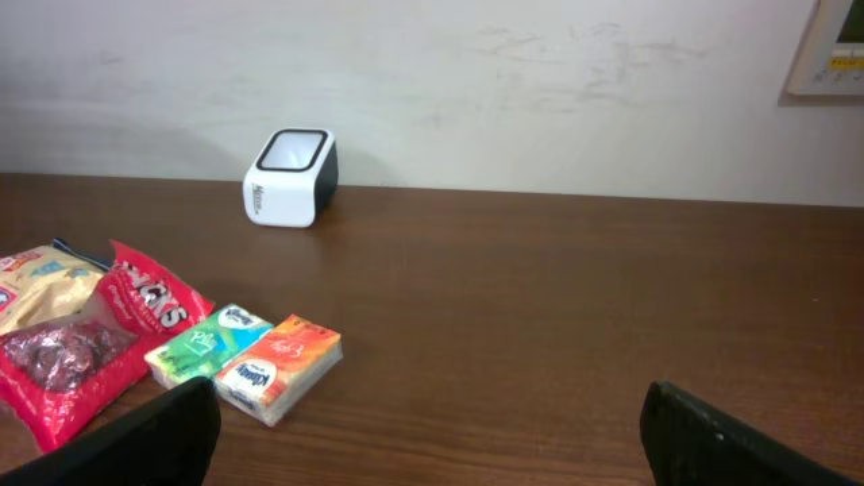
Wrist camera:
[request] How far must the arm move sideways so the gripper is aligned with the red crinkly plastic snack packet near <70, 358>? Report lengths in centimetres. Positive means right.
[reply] -23.7
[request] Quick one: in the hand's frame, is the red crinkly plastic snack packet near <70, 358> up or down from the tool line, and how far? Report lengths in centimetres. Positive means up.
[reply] -11.8
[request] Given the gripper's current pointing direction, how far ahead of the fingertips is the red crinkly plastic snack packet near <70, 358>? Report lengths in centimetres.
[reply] 15.5
